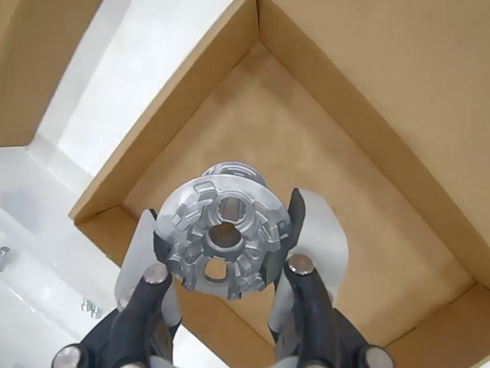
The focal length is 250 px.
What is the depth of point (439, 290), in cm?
24.9
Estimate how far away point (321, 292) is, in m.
0.077
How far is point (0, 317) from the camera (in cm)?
33.9
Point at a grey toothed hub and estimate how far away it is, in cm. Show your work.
Position in the image: (225, 214)
Edge pixels: (185, 183), (265, 287)
Apparent size = √((265 - 185)² + (287 - 183)²) = 131 px
Real size ≈ 5.8 cm
Distance = focal length × real size / apparent size = 250 × 5.8 / 131 = 11.1 cm
